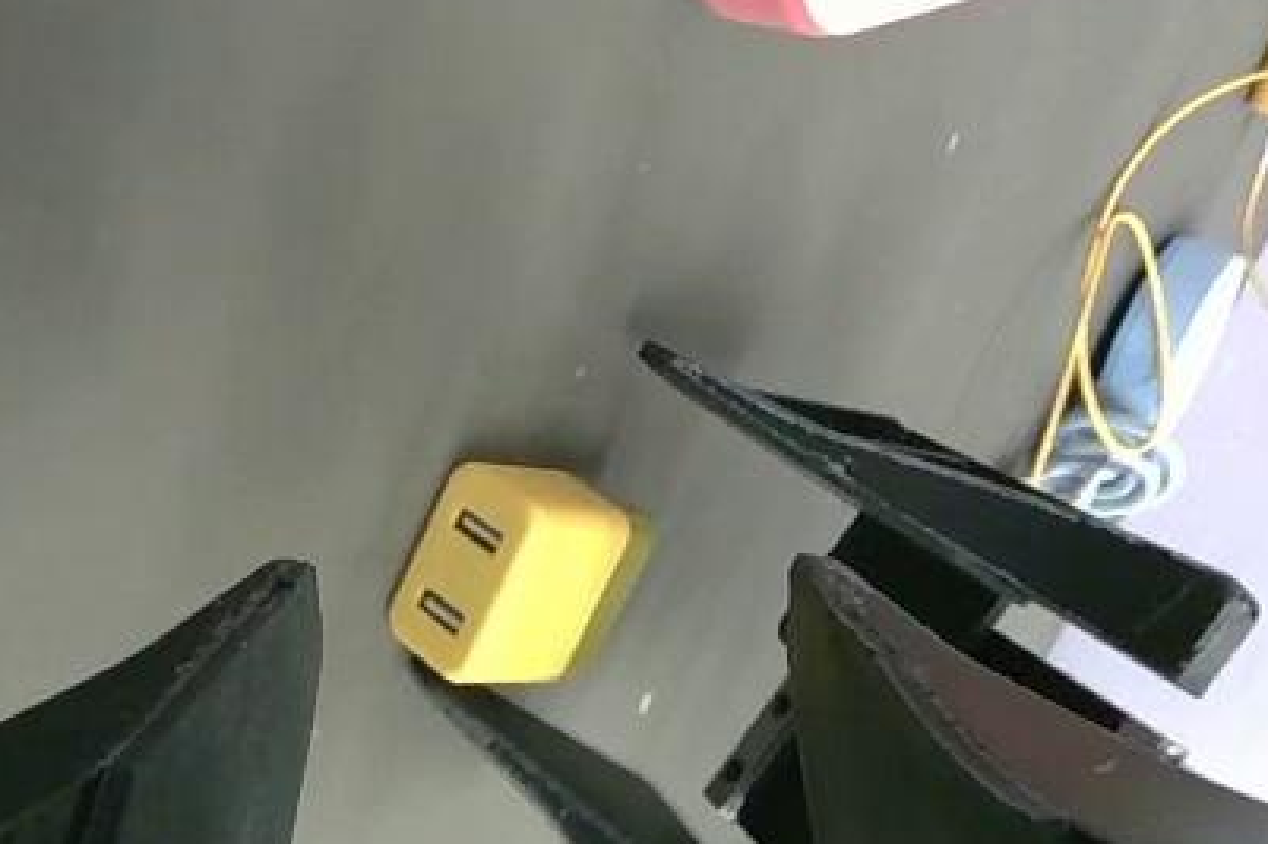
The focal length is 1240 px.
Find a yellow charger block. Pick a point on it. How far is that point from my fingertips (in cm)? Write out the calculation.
Where the fingertips would meet: at (549, 588), depth ≈ 14.9 cm
Yellow charger block: at (520, 570), depth ≈ 23.6 cm
Forward = object depth - fingertip depth = 23.6 - 14.9 = 8.7 cm
Right of the fingertips ≈ -0.5 cm
Down from the fingertips ≈ 0.8 cm
Distance = √(forward² + right² + down²) = √(8.7² + (-0.5)² + 0.8²) = 8.8 cm
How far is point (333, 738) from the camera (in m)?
0.260
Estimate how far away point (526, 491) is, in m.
0.240
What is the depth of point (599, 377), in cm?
27.2
